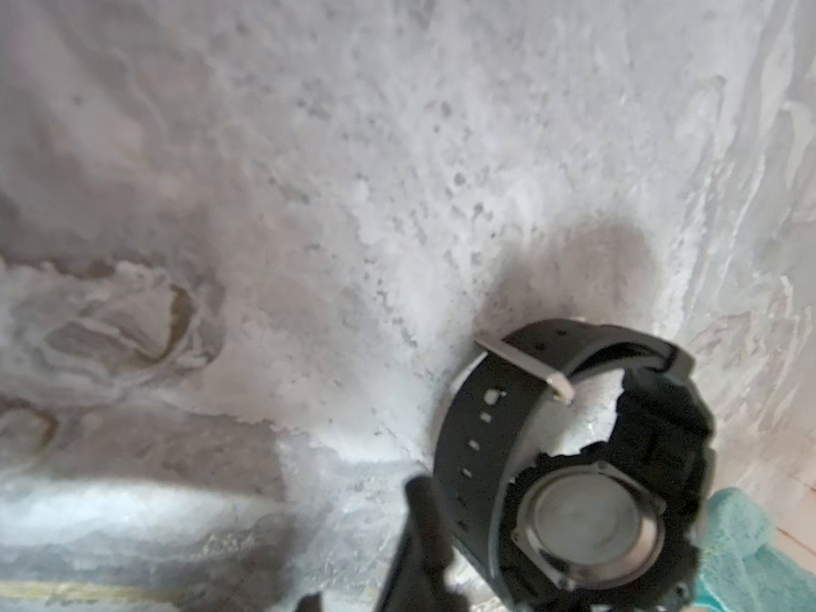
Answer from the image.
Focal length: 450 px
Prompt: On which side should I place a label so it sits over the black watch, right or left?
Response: Right.

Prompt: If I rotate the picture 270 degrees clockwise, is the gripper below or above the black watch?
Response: Below.

